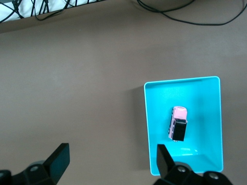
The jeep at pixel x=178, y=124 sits 0.427 meters from the gripper's fingertips.
